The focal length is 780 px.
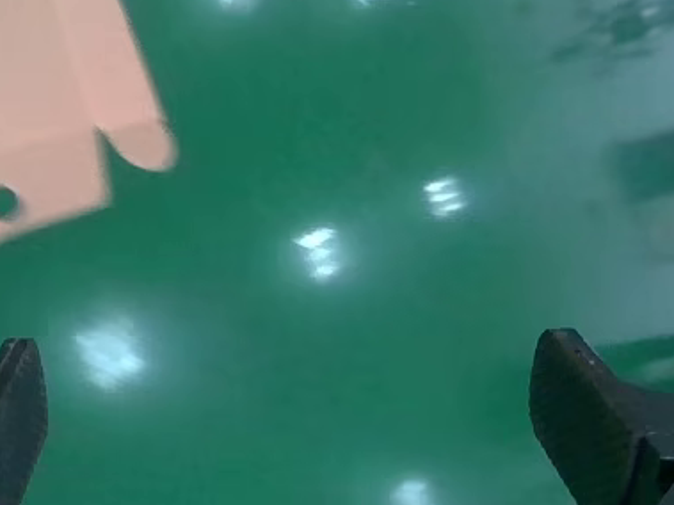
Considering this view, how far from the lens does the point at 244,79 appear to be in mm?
599

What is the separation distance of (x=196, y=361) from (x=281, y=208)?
15.2 cm

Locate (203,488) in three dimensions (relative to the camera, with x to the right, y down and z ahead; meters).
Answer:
(-0.090, 0.159, 0.508)

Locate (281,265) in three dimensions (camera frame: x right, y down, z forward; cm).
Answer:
(-4.4, 1.1, 60.2)

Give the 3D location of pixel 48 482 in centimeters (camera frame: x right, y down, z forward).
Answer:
(-16.6, 13.3, 42.3)

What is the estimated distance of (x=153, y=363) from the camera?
0.49 m

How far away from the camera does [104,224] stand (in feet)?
1.58

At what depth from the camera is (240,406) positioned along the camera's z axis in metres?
0.55

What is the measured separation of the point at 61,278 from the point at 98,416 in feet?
0.29

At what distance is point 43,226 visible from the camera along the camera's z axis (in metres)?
0.45

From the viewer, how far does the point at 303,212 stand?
629 millimetres

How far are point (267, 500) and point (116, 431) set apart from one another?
0.462ft

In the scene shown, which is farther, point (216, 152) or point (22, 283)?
point (216, 152)

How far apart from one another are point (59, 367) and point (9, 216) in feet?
0.31

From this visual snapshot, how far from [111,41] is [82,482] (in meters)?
0.28

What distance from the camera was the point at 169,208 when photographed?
20.48 inches

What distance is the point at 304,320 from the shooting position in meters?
0.61

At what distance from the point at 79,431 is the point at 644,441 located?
391 mm

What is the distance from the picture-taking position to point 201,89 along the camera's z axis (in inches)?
21.88
